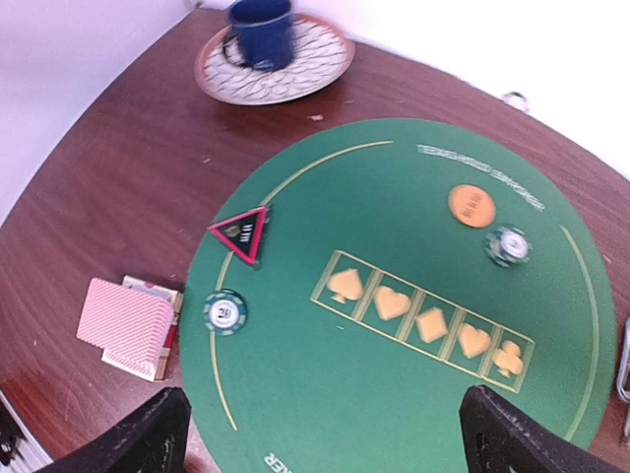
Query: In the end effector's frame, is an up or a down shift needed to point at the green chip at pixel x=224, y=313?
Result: Down
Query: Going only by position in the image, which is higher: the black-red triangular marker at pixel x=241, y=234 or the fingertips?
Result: The black-red triangular marker at pixel x=241, y=234
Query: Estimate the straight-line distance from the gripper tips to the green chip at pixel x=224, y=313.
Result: Around 0.224 m
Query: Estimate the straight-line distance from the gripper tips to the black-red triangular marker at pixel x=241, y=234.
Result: Around 0.249 m
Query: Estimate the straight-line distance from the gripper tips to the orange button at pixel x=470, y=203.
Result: Around 0.307 m
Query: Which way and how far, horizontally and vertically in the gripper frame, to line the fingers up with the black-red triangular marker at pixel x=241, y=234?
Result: 0.079 m left / 0.042 m down
